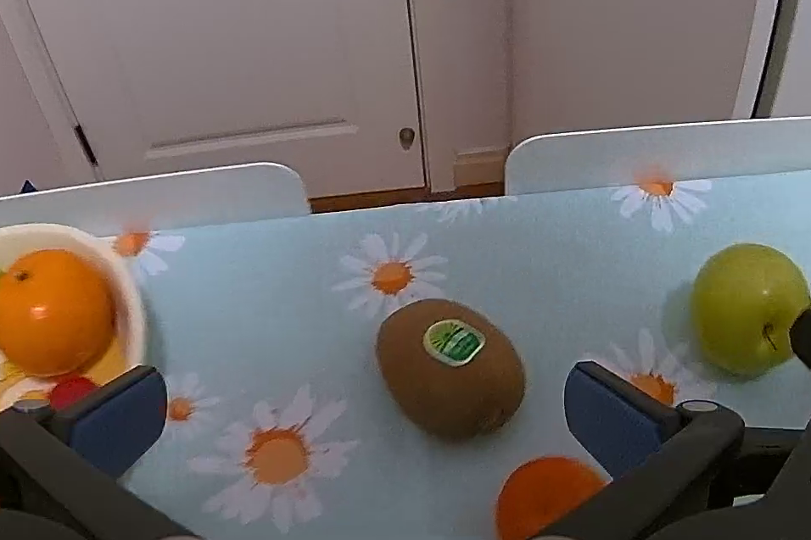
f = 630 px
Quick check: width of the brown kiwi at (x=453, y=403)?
4.8 centimetres

